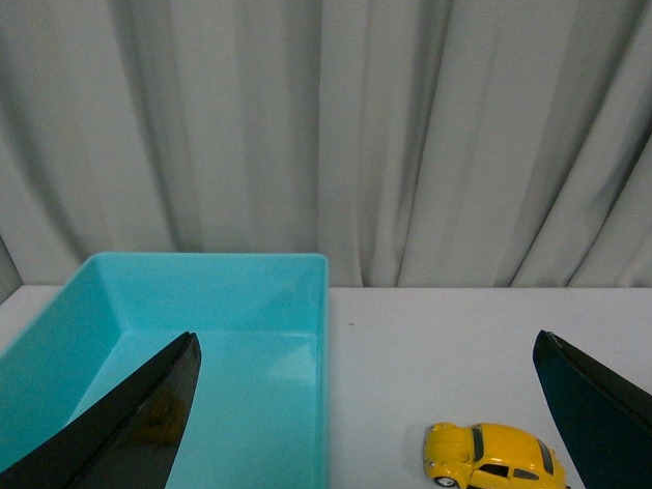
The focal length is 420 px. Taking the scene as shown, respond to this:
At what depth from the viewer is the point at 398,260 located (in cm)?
53.6

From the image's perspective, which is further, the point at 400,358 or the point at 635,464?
the point at 400,358

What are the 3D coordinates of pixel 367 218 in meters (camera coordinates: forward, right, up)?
(0.488, 0.049, 0.031)

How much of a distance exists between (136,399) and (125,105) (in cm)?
39.7

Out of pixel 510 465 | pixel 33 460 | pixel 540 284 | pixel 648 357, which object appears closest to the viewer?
pixel 33 460

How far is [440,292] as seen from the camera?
0.542 meters

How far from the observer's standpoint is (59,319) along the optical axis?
1.181 ft

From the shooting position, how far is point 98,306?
41.9 centimetres

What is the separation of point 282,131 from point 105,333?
0.281 metres

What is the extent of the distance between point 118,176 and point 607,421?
1.536 ft

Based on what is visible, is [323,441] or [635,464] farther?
[323,441]

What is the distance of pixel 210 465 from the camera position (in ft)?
1.093

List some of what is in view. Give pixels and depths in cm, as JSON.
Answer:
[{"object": "yellow beetle toy", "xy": [497, 456], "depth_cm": 30.3}, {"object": "white table", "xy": [437, 329], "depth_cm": 48.1}, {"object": "teal bin", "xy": [323, 306], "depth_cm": 36.8}]

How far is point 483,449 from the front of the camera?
0.310 metres

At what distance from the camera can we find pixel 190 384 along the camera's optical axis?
93mm

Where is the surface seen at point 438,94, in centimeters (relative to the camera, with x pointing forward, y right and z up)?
(40.3, 11.0, 14.5)

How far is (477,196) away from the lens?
465 mm

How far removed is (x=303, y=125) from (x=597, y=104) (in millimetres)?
301
